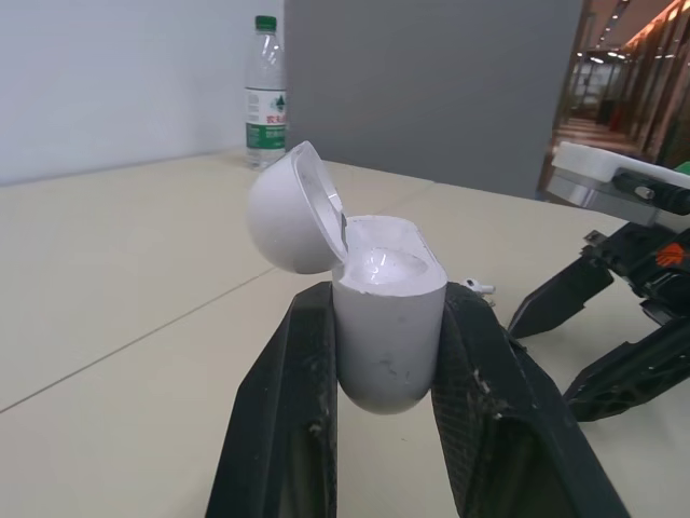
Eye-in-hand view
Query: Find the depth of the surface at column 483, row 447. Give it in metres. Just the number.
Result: 0.061
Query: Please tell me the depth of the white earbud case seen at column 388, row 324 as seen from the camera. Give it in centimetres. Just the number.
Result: 7.1
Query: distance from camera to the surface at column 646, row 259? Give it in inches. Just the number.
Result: 7.5
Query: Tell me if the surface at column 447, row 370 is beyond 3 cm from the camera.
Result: Yep
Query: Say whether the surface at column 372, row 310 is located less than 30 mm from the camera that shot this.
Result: Nope
